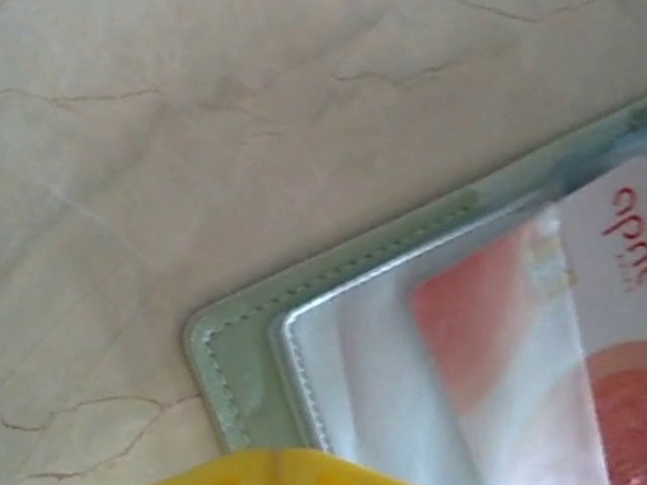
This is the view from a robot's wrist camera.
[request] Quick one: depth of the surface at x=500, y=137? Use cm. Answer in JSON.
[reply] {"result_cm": 14.1}
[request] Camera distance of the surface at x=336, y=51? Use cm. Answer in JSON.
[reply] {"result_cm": 12.1}
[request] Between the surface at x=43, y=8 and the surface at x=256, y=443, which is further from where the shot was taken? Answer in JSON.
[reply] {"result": "surface at x=256, y=443"}
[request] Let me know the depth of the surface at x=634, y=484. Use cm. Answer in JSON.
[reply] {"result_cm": 15.5}
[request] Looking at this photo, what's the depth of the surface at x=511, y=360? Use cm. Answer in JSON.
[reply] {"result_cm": 13.8}
